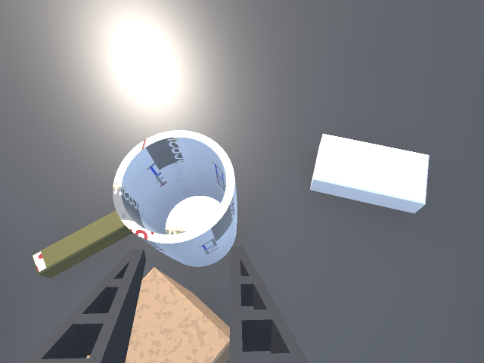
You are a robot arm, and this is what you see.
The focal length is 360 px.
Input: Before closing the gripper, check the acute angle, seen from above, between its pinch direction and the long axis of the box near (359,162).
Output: about 16 deg
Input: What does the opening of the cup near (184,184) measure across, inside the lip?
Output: about 4 centimeters
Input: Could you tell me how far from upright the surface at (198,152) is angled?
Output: about 1 deg
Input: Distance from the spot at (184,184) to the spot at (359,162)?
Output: about 10 centimeters
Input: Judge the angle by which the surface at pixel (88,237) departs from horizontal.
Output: about 0 deg
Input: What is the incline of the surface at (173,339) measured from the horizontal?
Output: about 0 deg
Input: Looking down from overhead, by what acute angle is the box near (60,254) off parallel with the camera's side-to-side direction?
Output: about 30 deg
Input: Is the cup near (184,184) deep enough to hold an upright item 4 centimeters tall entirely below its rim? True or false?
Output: true
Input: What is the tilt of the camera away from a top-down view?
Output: about 24 deg
